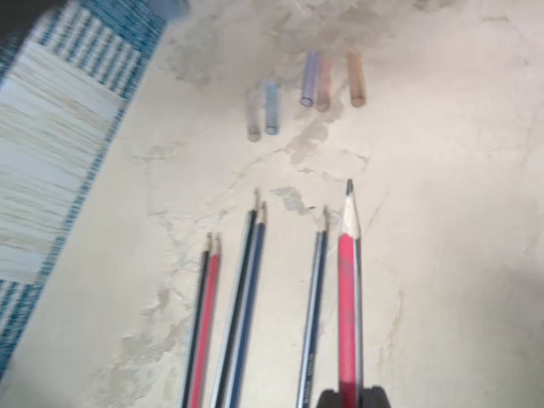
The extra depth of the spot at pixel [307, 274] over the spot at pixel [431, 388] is 7 cm.
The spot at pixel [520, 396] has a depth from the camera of 13 cm.
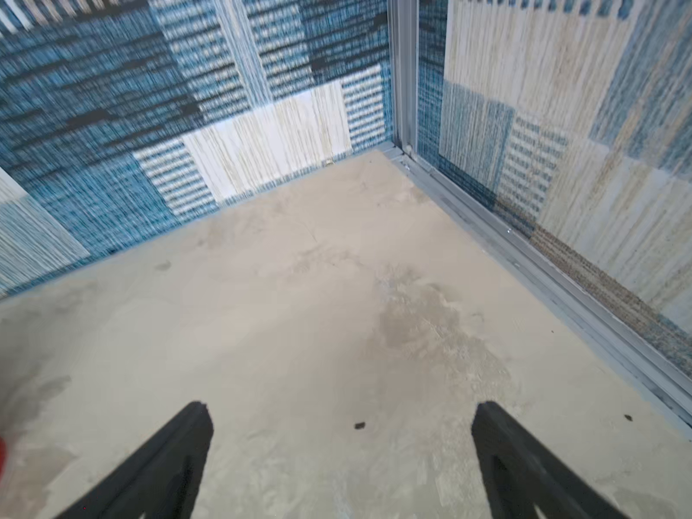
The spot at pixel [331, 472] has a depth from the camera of 23 cm.
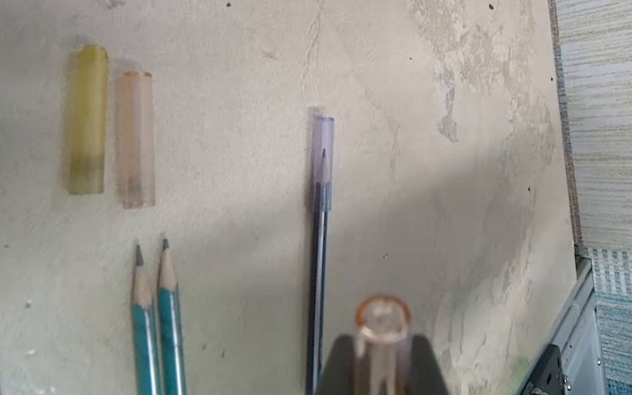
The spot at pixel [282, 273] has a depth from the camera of 23 cm.
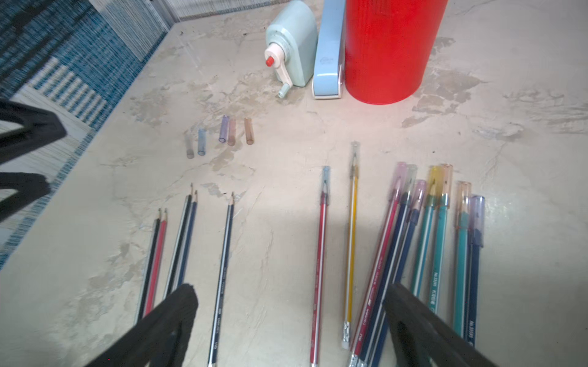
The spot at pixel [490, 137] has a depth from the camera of 23 cm.
